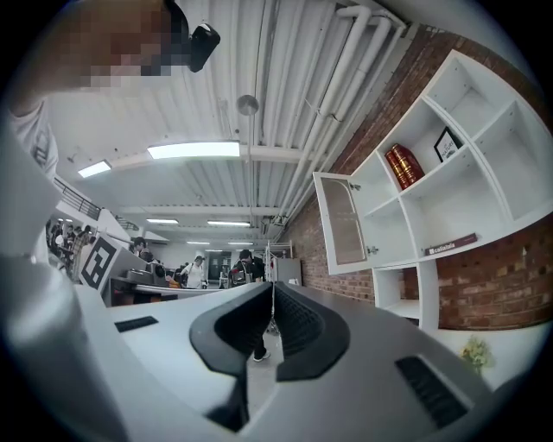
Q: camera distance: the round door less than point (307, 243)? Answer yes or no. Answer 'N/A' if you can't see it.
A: N/A
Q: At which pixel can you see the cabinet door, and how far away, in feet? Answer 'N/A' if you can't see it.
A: (340, 220), 2.3 ft
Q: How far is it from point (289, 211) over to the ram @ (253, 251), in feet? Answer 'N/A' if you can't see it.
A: N/A
